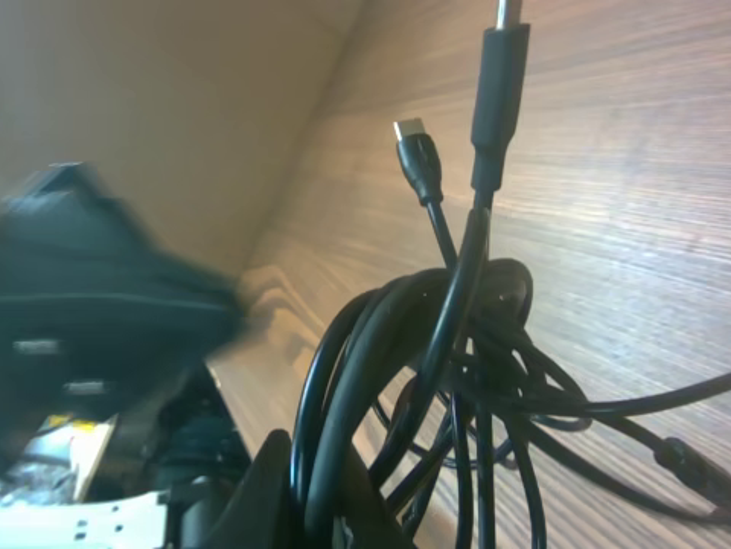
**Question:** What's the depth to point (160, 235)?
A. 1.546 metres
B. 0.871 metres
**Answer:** B

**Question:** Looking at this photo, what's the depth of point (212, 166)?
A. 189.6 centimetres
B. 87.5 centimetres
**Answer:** B

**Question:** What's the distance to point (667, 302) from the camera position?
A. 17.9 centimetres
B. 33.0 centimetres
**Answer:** B

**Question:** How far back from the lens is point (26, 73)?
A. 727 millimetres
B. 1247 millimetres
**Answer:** A

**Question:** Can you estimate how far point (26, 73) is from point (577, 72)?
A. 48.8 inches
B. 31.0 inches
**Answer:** B

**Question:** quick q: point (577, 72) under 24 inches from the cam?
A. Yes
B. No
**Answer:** A

